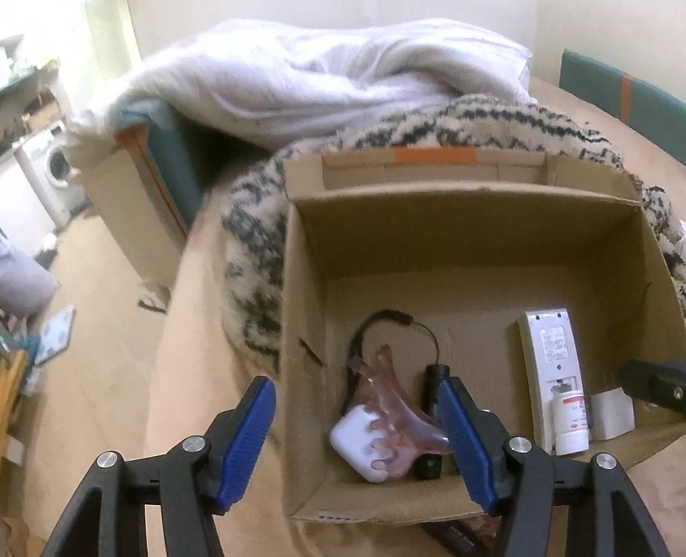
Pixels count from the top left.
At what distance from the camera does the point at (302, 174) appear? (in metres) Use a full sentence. The depth of the point at (302, 174) is 0.205 metres.
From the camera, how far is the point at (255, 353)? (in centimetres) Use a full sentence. The distance between the lens and the point at (255, 353) is 26.3 centimetres.
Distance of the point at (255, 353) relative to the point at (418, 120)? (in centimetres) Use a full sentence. The actual distance between the point at (418, 120) and the point at (255, 353) is close to 35.4 centimetres.
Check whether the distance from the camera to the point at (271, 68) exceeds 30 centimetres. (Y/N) Y.
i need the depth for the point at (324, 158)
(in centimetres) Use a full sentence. The z-distance from the camera to the point at (324, 158) is 35.3 centimetres.
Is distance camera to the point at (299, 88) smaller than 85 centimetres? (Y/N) Y.
